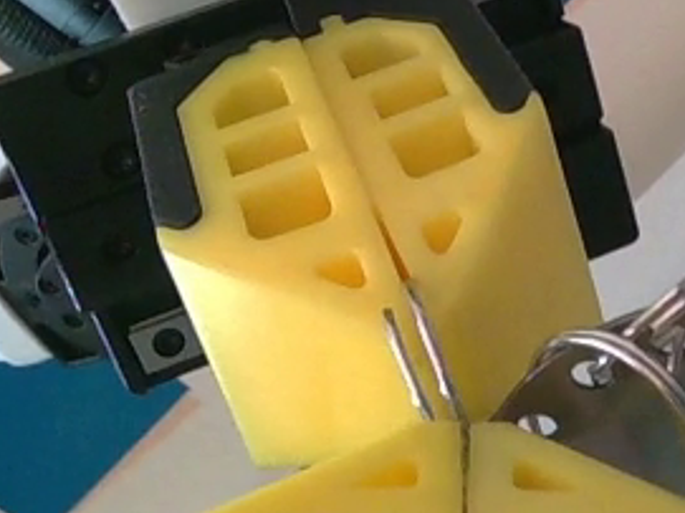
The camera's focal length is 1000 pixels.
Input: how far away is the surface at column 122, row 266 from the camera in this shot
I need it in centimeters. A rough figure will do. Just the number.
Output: 18
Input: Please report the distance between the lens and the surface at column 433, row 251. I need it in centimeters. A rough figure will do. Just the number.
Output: 11
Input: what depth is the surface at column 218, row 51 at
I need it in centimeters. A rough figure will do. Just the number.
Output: 15
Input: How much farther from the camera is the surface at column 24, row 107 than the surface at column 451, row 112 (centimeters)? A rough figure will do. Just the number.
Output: 4
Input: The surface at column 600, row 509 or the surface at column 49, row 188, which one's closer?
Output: surface at column 600, row 509
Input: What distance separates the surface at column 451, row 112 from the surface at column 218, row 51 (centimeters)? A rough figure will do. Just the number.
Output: 4
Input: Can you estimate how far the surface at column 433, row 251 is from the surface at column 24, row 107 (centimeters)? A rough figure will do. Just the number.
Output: 8
